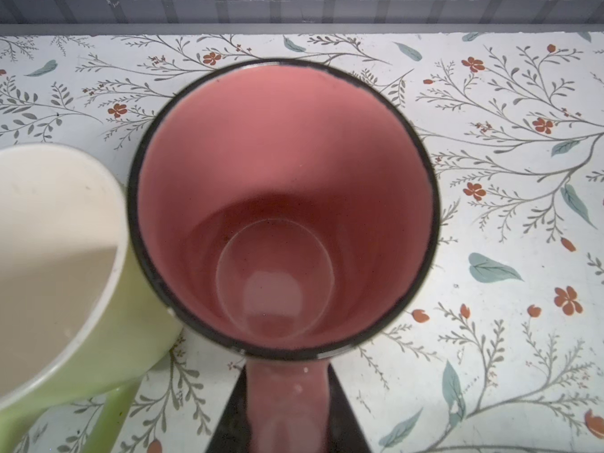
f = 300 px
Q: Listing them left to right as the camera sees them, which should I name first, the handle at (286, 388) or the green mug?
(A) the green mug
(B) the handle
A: (A) the green mug
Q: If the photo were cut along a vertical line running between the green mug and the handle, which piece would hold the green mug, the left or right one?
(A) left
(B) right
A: (A) left
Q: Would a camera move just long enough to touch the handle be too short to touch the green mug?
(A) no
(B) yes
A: (B) yes
